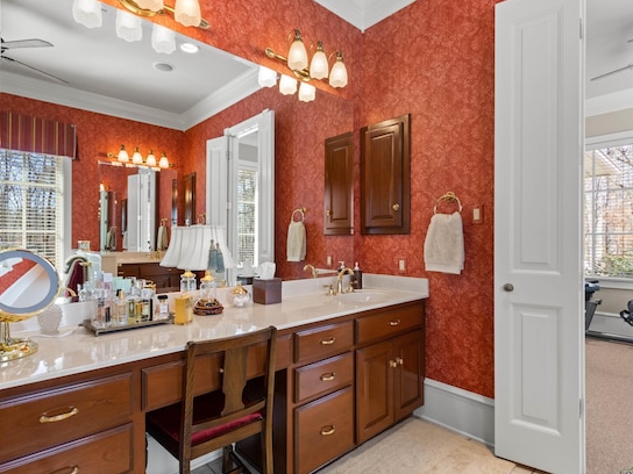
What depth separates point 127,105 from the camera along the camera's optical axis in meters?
1.84

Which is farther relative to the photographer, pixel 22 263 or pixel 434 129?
pixel 434 129

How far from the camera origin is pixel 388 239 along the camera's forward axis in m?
2.86

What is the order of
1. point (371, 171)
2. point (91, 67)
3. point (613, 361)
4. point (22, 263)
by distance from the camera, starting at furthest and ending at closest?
point (613, 361) → point (371, 171) → point (91, 67) → point (22, 263)

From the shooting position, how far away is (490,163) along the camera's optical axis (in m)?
2.33

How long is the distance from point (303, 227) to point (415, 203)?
844 millimetres

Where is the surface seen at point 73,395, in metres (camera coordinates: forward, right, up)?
(1.14, -0.79, -0.51)

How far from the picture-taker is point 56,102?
63.7 inches

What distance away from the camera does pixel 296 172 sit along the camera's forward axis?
2.63m

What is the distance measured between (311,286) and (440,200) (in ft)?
3.59

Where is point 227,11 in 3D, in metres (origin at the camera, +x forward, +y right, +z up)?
(2.12, -0.53, 1.34)

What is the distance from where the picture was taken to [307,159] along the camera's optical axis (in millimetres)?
2704

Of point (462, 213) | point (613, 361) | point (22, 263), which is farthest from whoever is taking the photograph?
point (613, 361)

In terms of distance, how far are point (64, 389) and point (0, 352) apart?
28 cm

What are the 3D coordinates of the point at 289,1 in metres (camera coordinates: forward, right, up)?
(2.46, -0.19, 1.62)

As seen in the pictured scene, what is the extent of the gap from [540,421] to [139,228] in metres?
2.42

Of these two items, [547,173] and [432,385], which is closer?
[547,173]

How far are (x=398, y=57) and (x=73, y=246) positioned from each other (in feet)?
8.29

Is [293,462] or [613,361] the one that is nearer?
[293,462]

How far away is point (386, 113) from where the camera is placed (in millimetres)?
2853

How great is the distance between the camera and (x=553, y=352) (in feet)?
6.65

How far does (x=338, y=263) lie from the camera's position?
2.88 m

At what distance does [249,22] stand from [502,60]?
1.53 m
